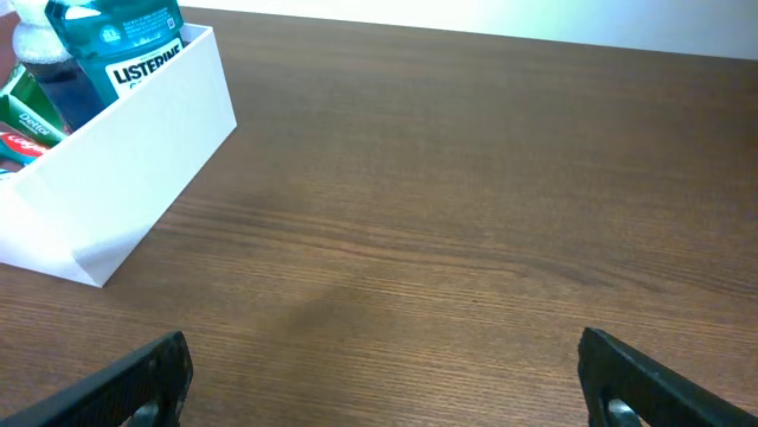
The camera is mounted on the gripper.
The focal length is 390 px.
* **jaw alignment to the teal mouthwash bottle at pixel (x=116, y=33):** Left by 6.6 inches / up by 2.9 inches.
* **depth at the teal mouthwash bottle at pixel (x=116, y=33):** 9.6 inches.
